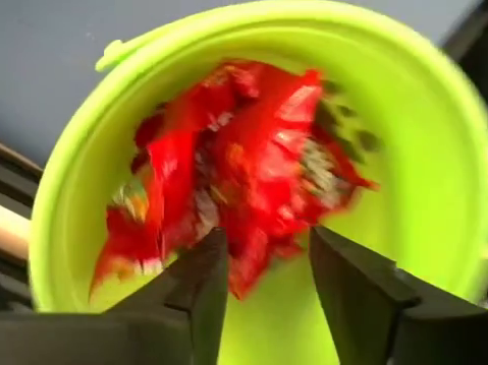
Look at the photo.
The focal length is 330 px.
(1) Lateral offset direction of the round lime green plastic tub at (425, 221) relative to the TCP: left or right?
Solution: Right, that's it.
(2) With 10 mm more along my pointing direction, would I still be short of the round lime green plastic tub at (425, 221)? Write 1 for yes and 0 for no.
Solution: 1
